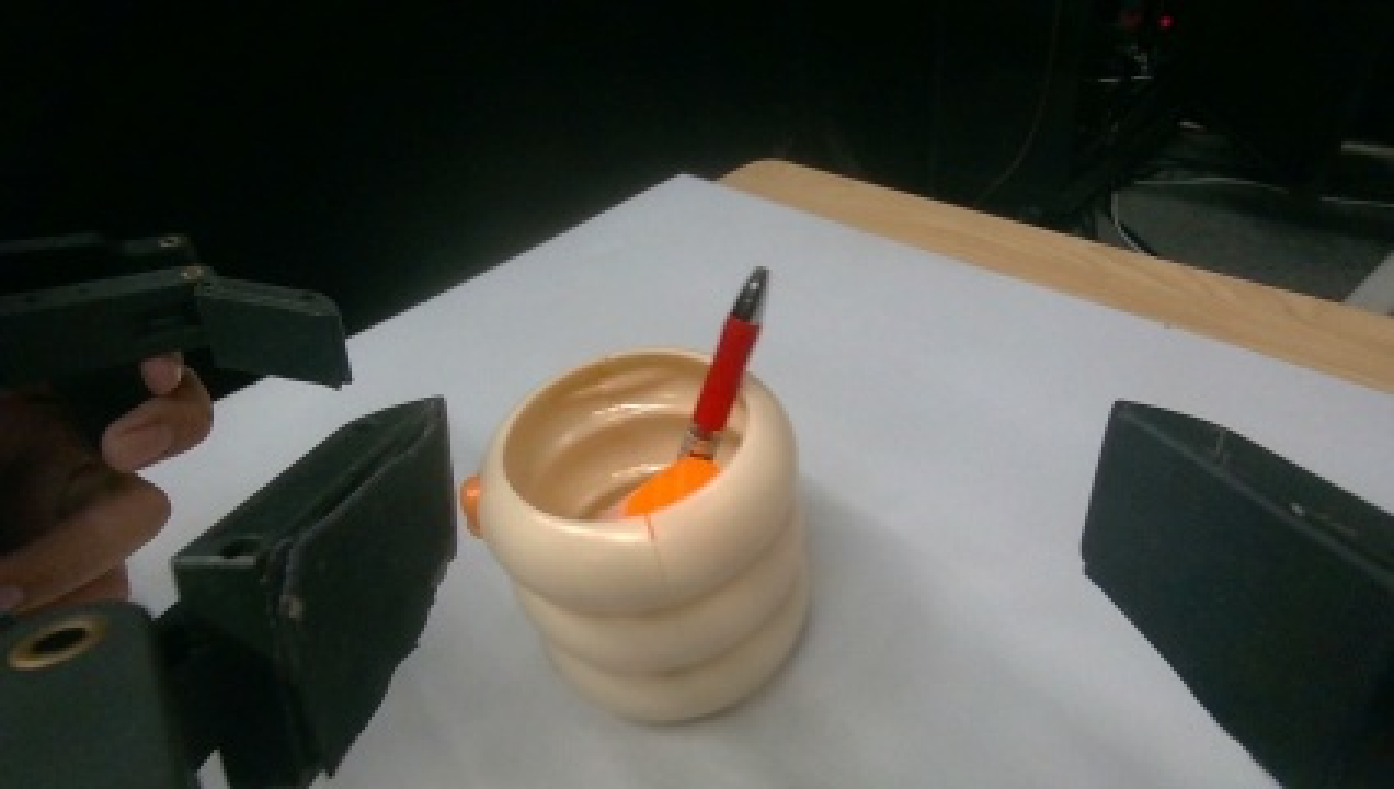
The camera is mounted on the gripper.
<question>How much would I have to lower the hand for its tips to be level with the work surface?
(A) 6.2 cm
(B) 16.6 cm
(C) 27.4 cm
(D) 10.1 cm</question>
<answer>B</answer>
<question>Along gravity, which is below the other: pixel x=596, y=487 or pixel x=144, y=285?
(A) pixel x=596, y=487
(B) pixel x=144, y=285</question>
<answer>A</answer>
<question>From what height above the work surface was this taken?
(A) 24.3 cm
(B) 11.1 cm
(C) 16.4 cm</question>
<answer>A</answer>
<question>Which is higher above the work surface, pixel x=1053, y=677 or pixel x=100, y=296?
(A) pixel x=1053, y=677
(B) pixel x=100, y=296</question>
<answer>B</answer>
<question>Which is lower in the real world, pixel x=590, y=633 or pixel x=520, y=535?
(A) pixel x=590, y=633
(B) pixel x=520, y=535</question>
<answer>A</answer>
